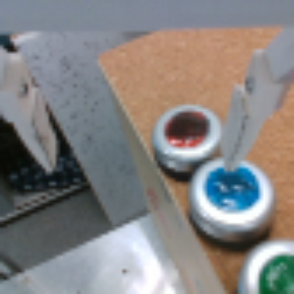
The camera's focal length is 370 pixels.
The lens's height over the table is 29.5 cm.
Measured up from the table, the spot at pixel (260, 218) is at 3.4 cm.
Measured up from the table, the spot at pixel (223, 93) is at 0.0 cm.
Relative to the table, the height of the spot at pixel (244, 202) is 3.9 cm.
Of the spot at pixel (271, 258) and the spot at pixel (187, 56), the spot at pixel (271, 258) is higher.
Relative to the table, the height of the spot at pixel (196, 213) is 3.0 cm.
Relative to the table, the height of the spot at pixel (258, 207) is 3.7 cm.
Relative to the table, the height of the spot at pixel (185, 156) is 3.4 cm.
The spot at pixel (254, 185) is 4.0 cm above the table.
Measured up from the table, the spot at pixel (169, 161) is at 2.5 cm.
